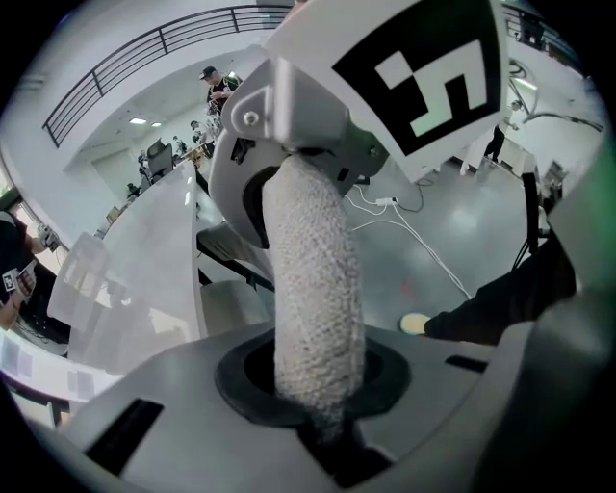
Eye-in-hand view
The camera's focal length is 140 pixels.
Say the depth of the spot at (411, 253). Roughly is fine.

0.90 metres.

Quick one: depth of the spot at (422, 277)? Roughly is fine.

0.79 metres.

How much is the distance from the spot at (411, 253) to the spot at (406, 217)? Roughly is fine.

0.36 metres.

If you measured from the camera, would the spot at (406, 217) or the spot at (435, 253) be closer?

The spot at (435, 253).

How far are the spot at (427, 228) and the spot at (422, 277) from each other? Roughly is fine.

0.46 metres.

